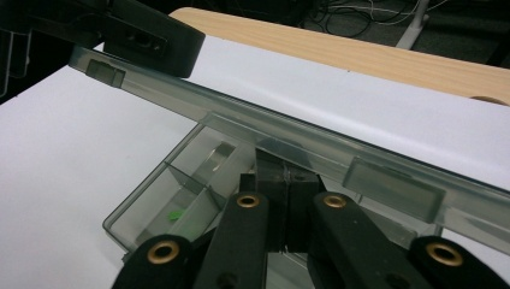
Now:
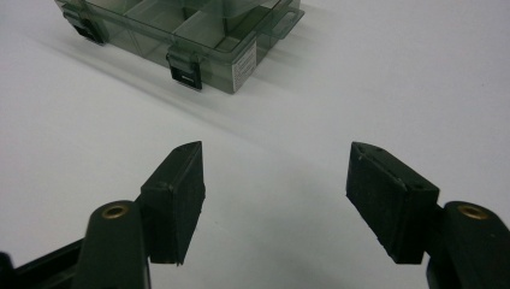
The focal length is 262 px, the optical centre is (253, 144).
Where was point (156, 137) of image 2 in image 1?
out of view
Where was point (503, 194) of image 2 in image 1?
out of view
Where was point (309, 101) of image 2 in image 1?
out of view
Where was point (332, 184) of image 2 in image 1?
out of view
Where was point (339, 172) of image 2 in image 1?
out of view
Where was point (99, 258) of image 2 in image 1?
on the gripper
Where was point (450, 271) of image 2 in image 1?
on the gripper
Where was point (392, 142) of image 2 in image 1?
out of view
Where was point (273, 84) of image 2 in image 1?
out of view
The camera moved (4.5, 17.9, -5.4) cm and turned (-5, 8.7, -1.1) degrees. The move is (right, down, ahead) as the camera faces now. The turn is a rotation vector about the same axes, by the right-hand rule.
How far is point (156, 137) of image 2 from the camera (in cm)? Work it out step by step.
In image 1: out of view, so can't triangulate
Estimated depth ≈ 18.8 cm
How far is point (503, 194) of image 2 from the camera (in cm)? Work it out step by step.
In image 1: out of view, so can't triangulate
Estimated depth ≈ 16.4 cm
